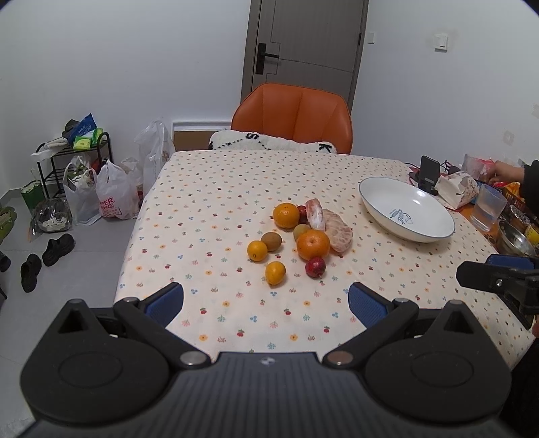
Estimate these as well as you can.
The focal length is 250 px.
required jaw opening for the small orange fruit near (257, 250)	2.6 cm.
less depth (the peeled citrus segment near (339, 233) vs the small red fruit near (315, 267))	The small red fruit.
